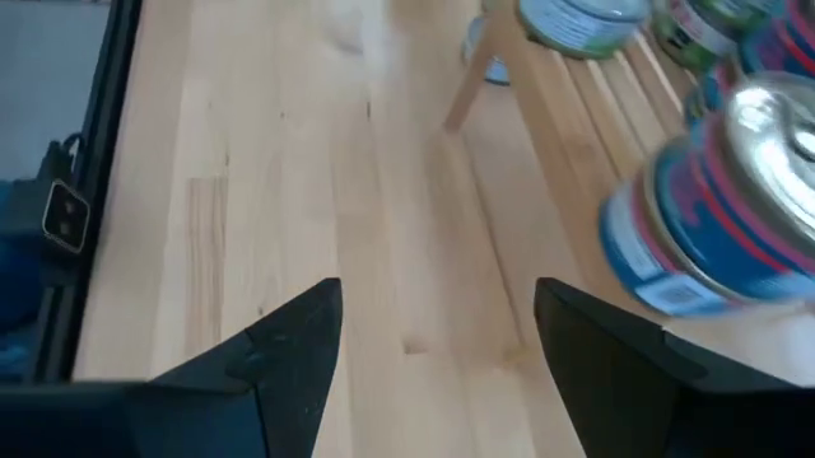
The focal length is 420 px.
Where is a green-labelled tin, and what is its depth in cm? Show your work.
Position in the image: (583, 27)
Endpoints: (526, 29), (637, 29)
Size in pixels = 637 − 526 = 111 px
Physical size ≈ 6.9 cm
Distance = focal length × physical size ÷ size in pixels = 420 × 6.9 ÷ 111 = 26.1 cm
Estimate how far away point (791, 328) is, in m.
0.419
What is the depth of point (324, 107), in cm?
43.7
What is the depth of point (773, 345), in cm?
40.7
